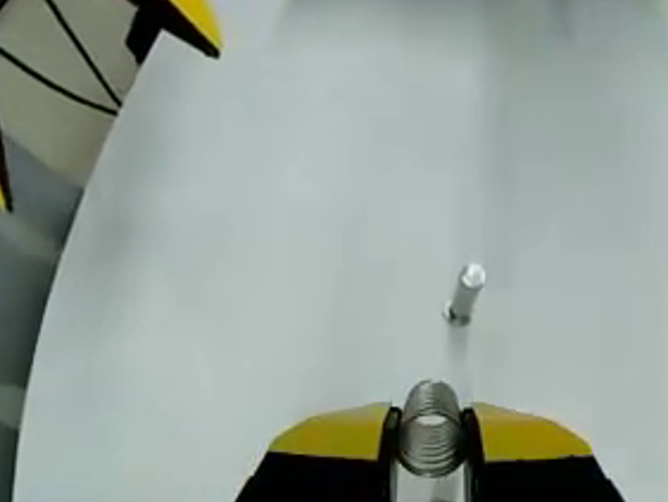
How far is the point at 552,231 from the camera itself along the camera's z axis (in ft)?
0.927

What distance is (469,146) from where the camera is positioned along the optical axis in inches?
12.34

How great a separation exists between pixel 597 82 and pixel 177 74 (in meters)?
0.328

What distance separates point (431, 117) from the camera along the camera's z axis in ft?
1.067

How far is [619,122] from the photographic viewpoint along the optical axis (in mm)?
310

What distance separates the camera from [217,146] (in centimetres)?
33.4

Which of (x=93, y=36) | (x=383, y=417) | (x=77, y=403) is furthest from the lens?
(x=93, y=36)

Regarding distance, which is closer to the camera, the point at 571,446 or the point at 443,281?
the point at 571,446

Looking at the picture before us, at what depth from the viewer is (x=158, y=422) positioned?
263 millimetres

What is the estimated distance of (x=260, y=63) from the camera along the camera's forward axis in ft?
1.189

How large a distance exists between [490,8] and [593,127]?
14.0cm

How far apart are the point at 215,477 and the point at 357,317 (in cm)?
12.0

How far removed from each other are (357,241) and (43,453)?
0.242 metres

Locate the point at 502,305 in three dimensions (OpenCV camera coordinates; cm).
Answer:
(9.3, 3.2, 26.9)

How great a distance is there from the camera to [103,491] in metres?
0.248

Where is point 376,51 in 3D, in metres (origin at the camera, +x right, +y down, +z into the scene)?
(0.029, -0.149, 0.356)

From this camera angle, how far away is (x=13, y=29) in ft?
5.606

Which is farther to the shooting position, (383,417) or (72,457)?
(72,457)

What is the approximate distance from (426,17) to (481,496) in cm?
37.4

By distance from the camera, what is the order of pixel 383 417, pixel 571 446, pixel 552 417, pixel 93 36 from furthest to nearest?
1. pixel 93 36
2. pixel 552 417
3. pixel 383 417
4. pixel 571 446

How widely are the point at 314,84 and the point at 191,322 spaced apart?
18.5 centimetres

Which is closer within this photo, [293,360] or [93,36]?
[293,360]

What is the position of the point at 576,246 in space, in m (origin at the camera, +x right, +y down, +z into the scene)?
(0.144, 0.000, 0.277)
